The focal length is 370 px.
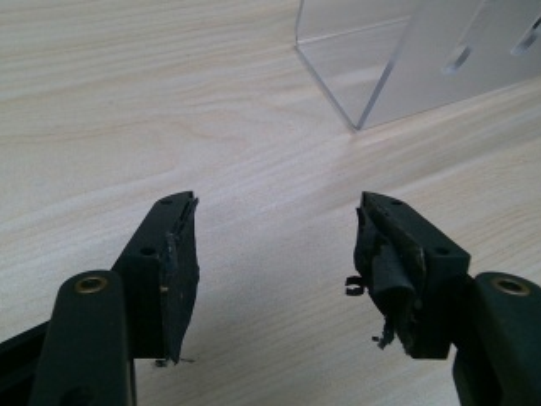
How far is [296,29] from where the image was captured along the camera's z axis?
0.20 m

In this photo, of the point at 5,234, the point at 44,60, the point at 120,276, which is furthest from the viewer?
the point at 44,60

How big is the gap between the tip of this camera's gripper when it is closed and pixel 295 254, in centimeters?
3.5

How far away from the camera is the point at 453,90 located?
7.25 inches

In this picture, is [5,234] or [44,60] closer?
[5,234]

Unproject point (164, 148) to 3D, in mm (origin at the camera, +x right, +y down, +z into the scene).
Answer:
(-48, -25, 162)

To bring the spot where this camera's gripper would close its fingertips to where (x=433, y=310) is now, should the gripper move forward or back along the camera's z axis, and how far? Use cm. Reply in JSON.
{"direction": "back", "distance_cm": 4.1}

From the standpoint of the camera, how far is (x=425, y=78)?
16.1cm

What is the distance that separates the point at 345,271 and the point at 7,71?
0.610ft

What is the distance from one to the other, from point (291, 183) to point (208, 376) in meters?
0.08

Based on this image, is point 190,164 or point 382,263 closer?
point 382,263

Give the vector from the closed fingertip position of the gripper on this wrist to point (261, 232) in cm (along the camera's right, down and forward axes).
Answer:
(-0.6, 0.4, 3.5)

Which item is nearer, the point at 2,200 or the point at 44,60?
the point at 2,200

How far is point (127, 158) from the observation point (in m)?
0.16

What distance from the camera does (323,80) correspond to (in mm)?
195

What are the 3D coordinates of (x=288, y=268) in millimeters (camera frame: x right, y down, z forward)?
(7, 25, 143)

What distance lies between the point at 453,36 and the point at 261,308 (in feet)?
0.41

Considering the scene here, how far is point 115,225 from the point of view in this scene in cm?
14.2

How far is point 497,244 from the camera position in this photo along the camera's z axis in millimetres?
161

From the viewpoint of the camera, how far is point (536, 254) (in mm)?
161

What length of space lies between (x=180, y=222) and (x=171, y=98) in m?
0.11

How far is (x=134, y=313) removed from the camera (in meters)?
0.07

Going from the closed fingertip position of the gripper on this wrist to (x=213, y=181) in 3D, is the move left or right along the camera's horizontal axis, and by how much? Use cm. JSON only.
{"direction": "left", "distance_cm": 2.7}

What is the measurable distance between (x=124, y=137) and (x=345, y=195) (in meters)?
0.10

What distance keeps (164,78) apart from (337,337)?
5.68 inches

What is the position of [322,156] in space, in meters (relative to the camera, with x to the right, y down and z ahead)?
(0.023, -0.021, 0.171)

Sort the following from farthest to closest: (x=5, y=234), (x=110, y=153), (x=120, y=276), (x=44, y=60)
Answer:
(x=44, y=60)
(x=110, y=153)
(x=5, y=234)
(x=120, y=276)
